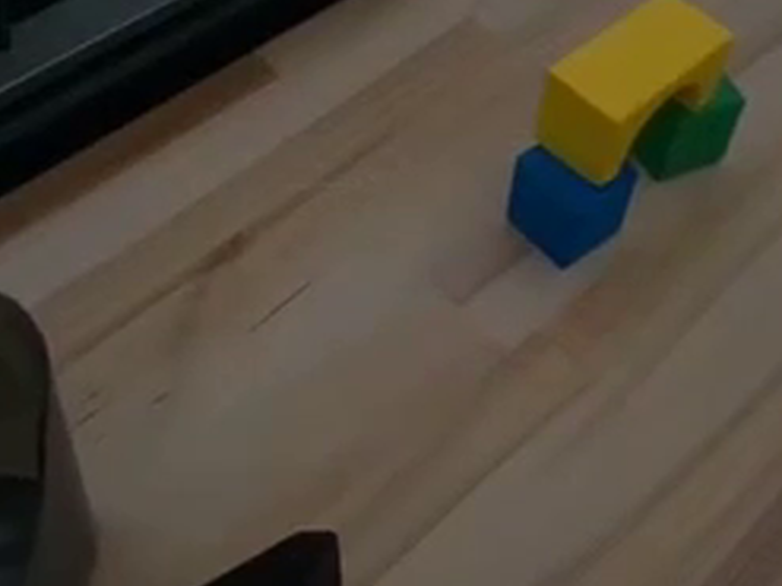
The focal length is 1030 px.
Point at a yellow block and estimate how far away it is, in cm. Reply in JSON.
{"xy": [656, 61], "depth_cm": 31.8}
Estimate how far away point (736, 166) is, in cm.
38.3
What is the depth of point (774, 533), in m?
0.31
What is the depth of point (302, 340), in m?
0.32
